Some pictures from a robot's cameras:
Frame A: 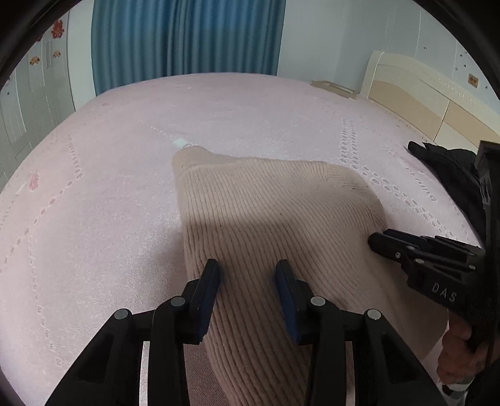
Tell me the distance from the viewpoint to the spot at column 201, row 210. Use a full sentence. Seen from the camera, the spot at column 201, row 210 lies at a depth of 6.3 inches.
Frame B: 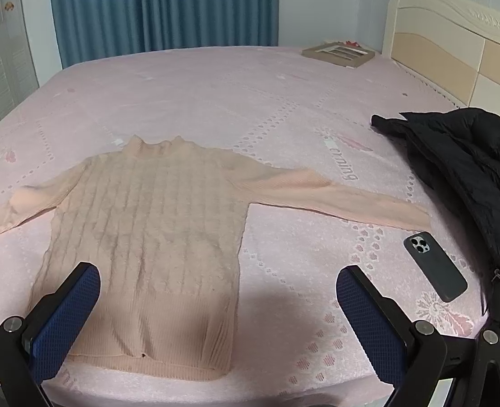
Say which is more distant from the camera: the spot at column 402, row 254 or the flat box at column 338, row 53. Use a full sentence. Out of the spot at column 402, row 254 and the flat box at column 338, row 53, the one further from the camera is the flat box at column 338, row 53.
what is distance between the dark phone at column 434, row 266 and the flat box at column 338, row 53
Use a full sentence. The direct distance between the dark phone at column 434, row 266 and the flat box at column 338, row 53 works out to 60.1 inches.
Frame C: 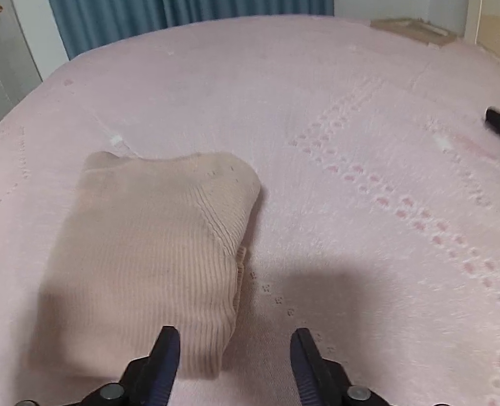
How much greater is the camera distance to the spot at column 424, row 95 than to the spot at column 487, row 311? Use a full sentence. Relative to the camera, the spot at column 424, row 95 is deeper than the spot at column 487, row 311 by 14.0 inches.
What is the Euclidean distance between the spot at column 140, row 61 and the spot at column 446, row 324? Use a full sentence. A string stretched from the spot at column 140, row 61 to the spot at column 446, row 324 would measure 40.5 inches.
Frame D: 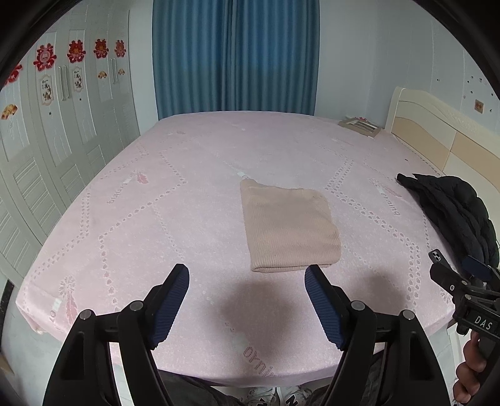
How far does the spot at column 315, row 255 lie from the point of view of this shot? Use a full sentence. Along the camera's viewing axis, the spot at column 315, row 255 is 14.5 inches out.
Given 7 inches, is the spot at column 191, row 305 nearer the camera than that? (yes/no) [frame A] yes
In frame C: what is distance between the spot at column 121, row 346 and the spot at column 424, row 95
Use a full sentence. Measured point to point, the spot at column 121, row 346 and the spot at column 424, row 95 are 28.3 inches apart.
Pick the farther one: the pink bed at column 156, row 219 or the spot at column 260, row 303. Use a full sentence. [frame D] Of the pink bed at column 156, row 219 and the spot at column 260, row 303, the more remote from the camera is the pink bed at column 156, row 219.
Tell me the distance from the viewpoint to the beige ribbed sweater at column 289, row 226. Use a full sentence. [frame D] The beige ribbed sweater at column 289, row 226 sits 15.9 inches from the camera.
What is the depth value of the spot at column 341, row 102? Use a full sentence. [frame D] From where the picture was taken, the spot at column 341, row 102 is about 74.1 inches away.
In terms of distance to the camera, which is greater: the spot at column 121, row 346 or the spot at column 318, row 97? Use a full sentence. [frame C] When the spot at column 121, row 346 and the spot at column 318, row 97 are compared by camera distance, the farther is the spot at column 318, row 97.
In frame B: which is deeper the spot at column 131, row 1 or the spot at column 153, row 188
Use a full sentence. Given the spot at column 131, row 1 and the spot at column 153, row 188, the farther one from the lens is the spot at column 131, row 1.
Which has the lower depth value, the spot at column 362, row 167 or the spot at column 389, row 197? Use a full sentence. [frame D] The nearer to the camera, of the spot at column 362, row 167 and the spot at column 389, row 197, is the spot at column 389, row 197.
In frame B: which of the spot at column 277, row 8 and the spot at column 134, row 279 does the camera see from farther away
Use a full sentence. Seen from the camera, of the spot at column 277, row 8 and the spot at column 134, row 279 the further one is the spot at column 277, row 8.
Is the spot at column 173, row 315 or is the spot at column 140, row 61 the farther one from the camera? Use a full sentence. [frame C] For the spot at column 173, row 315 versus the spot at column 140, row 61, the deeper object is the spot at column 140, row 61.
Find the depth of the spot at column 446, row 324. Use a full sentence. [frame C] The z-distance from the camera to the spot at column 446, row 324 is 8.5 inches.
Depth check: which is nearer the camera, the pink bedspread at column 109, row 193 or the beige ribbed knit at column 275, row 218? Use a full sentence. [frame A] In the depth comparison of the pink bedspread at column 109, row 193 and the beige ribbed knit at column 275, row 218, the closer one is the beige ribbed knit.
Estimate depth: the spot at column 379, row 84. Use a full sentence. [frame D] The picture puts the spot at column 379, row 84 at a depth of 57.4 inches.
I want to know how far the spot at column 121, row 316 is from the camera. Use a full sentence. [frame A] Along the camera's viewing axis, the spot at column 121, row 316 is 2.5 inches out.
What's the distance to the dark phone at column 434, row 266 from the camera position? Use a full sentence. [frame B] The camera is separated from the dark phone at column 434, row 266 by 15.8 inches.
